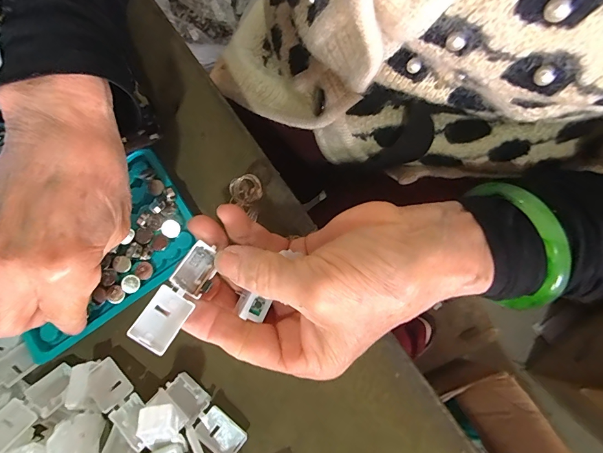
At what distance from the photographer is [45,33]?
170mm

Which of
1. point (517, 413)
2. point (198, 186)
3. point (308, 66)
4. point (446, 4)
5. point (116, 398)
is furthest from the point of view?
point (517, 413)

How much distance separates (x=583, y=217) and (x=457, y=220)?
7.2 cm

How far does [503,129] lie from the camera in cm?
26.5

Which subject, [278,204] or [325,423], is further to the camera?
[278,204]

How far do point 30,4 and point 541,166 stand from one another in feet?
1.13

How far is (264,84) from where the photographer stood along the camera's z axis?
0.36 metres

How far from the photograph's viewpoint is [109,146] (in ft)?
0.60

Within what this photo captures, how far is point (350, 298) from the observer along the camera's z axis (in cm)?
15.9

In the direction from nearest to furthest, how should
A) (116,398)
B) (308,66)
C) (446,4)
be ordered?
(446,4), (116,398), (308,66)

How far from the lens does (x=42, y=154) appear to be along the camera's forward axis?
0.538 ft

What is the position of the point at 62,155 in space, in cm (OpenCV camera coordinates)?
(-11.3, -3.3, 16.6)

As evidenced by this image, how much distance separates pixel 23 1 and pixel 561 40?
0.24m

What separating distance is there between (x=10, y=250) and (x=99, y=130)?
0.224 feet

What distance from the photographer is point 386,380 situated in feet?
0.76

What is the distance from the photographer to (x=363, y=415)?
0.751ft

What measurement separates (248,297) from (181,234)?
0.08 meters

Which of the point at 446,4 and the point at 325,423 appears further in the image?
the point at 325,423

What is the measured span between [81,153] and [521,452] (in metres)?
0.78

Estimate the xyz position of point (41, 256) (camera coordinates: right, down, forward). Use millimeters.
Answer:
(-116, 13, 158)

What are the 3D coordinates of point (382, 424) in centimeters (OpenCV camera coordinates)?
(4.8, 11.8, 22.8)

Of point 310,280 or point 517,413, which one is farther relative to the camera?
point 517,413

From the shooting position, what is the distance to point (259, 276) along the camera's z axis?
0.559 ft
